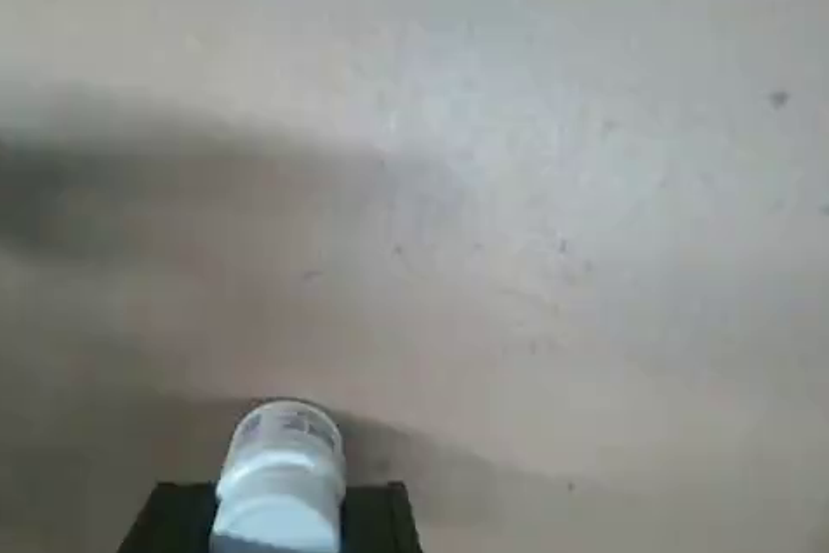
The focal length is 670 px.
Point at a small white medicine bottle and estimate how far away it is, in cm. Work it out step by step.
Pixel: (278, 506)
Edges: (216, 501), (339, 512)
Apparent size = sqrt((339 - 216)^2 + (512 - 501)^2) = 123 px
Real size: about 2.5 cm
Distance from the camera = focal length * real size / apparent size = 670 * 2.5 / 123 = 13.6 cm
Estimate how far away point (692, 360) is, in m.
0.193
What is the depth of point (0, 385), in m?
0.189
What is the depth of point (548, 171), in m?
0.181
